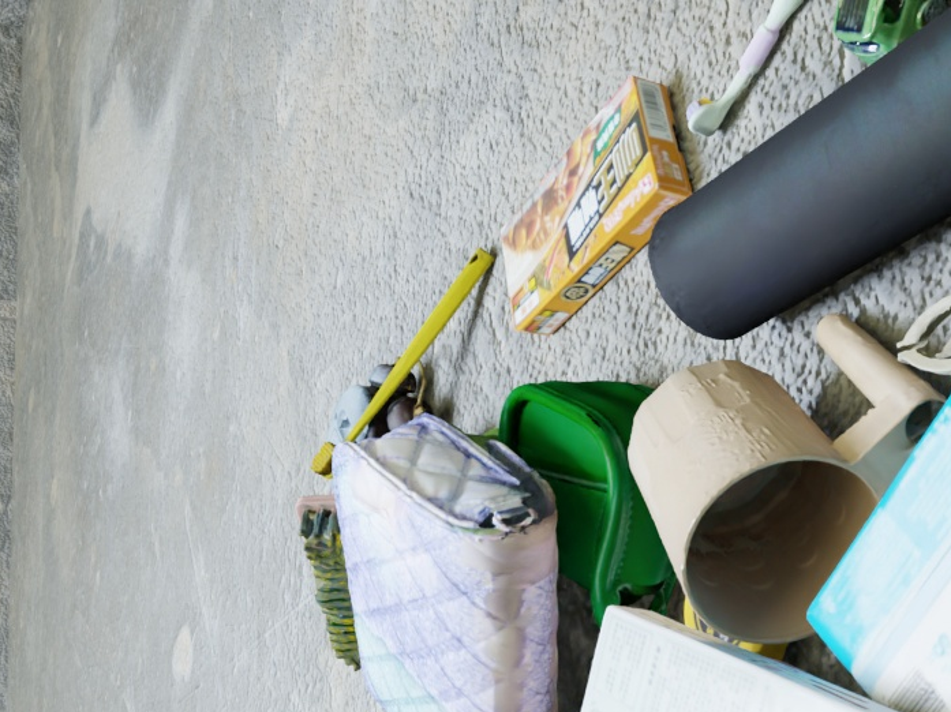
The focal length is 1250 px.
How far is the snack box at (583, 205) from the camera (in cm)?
71.5
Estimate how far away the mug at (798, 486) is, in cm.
51.5
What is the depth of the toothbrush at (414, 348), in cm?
84.3
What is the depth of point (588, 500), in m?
0.623
